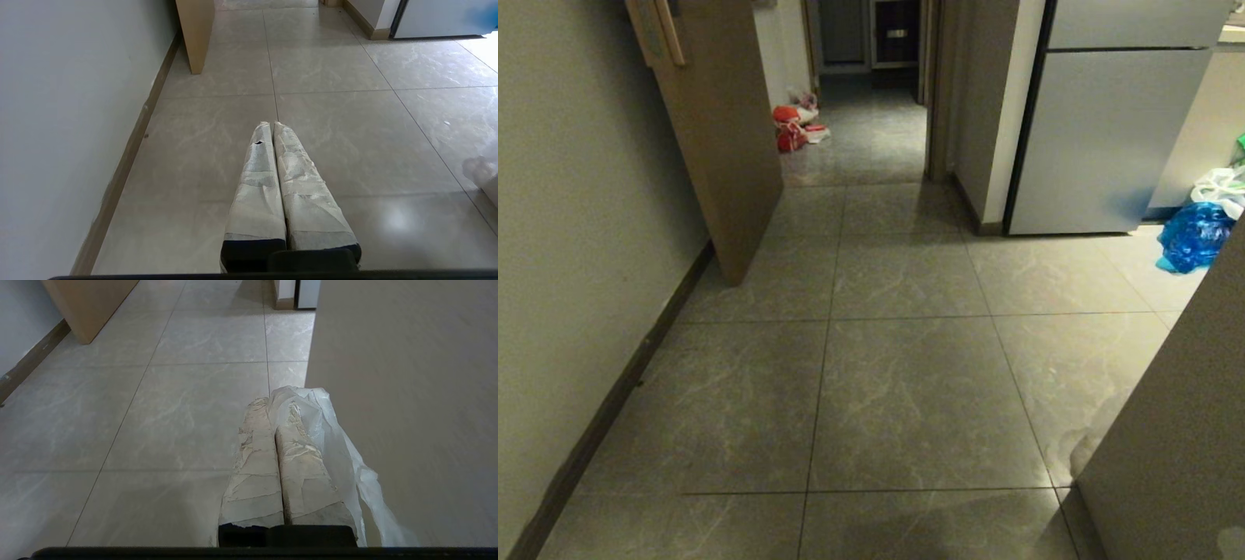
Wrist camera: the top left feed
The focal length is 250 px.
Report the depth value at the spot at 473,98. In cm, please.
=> Maybe 120.6 centimetres.
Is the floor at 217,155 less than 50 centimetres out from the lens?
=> no
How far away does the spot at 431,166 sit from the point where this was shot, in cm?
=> Approximately 94.0 centimetres.
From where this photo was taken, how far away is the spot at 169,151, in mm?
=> Maybe 1037 millimetres.
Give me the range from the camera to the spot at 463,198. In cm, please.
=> Roughly 84.4 centimetres from the viewpoint.
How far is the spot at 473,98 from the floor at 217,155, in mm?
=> Estimated: 1247 millimetres.
